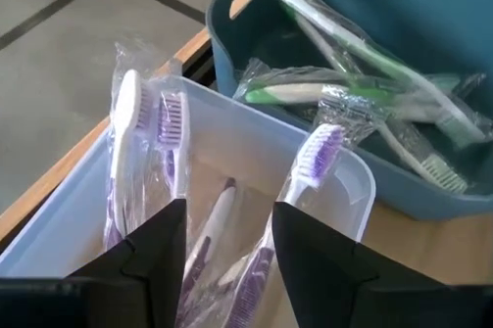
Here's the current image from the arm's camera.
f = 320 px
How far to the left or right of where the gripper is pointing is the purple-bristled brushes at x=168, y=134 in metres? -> 0.027 m to the left.
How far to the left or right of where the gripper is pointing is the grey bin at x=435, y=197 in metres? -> 0.116 m to the right.
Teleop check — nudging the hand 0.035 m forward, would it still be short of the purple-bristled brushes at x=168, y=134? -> Yes.
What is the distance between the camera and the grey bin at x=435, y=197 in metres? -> Approximately 0.169 m.
